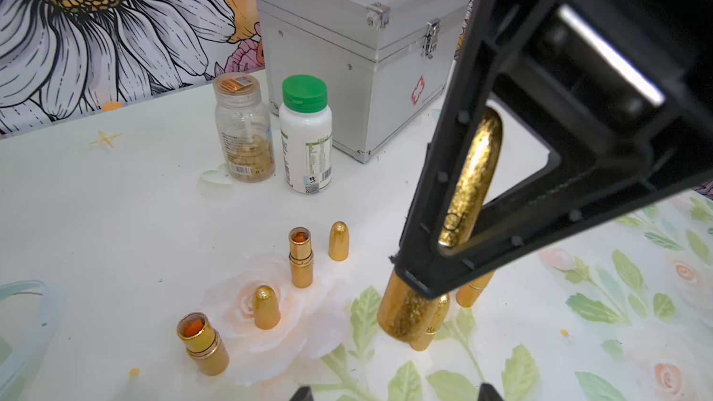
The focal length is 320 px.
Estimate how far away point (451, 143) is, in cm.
8.1
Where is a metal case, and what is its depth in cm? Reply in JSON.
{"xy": [365, 32], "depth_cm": 30.9}
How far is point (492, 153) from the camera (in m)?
0.091
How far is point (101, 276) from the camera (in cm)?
26.6
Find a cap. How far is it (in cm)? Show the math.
Position in the image: (302, 88)
Edges: (282, 94), (327, 94)
Span in the image = 327 - 282 = 45 px
Real span ≈ 3.9 cm
Depth = focal length * real span / span in the image = 320 * 3.9 / 45 = 27.7 cm
